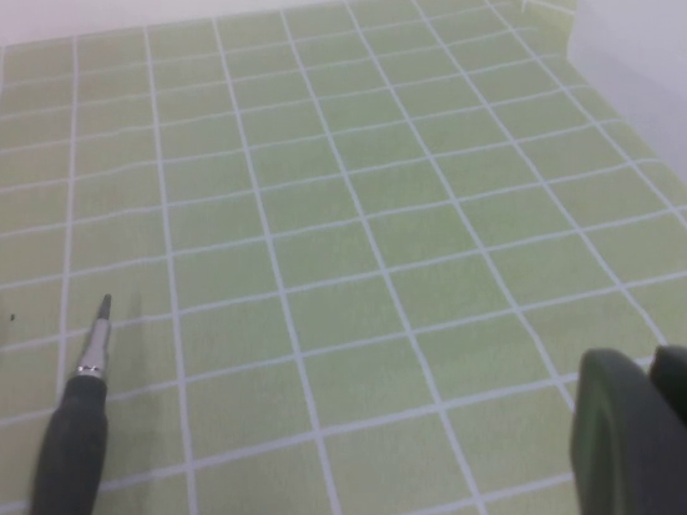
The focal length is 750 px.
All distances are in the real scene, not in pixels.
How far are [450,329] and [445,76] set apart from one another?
8.43 inches

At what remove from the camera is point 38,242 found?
384 mm

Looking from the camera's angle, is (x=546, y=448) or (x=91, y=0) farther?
(x=91, y=0)

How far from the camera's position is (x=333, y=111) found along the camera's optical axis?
458mm

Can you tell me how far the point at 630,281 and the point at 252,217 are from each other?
7.27 inches

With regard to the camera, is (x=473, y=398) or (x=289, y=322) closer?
(x=473, y=398)

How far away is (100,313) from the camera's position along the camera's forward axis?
1.121 feet

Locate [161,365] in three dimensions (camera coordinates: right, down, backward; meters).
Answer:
(-0.076, 0.045, -0.318)

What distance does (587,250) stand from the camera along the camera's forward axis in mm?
355

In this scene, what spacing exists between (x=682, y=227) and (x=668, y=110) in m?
0.337

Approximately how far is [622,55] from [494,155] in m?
0.273

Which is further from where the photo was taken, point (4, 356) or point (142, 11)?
point (142, 11)

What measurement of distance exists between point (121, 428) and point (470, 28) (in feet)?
1.196

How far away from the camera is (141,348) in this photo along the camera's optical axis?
32.7cm

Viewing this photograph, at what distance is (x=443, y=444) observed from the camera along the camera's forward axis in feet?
0.924

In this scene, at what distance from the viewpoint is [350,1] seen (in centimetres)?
56.5

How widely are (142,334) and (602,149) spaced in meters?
0.260

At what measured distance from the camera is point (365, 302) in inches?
13.33

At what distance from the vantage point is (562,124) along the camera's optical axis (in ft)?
1.423

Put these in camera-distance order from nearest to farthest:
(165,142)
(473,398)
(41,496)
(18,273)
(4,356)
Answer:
(41,496), (473,398), (4,356), (18,273), (165,142)

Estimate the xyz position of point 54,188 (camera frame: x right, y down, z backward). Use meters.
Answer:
(-0.157, -0.037, -0.417)

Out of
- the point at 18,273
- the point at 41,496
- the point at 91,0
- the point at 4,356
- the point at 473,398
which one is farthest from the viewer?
the point at 91,0

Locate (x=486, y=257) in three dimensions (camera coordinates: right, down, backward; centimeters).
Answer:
(6.8, 0.0, -35.5)
